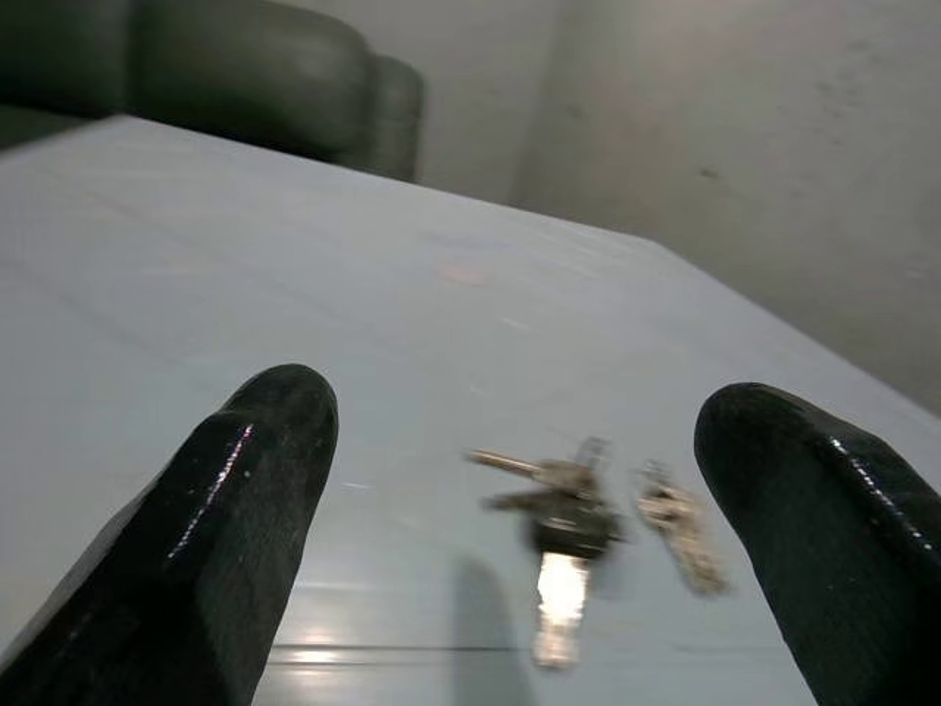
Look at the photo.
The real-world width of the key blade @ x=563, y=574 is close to 15 millimetres.
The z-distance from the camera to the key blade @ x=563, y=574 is 216 millimetres.
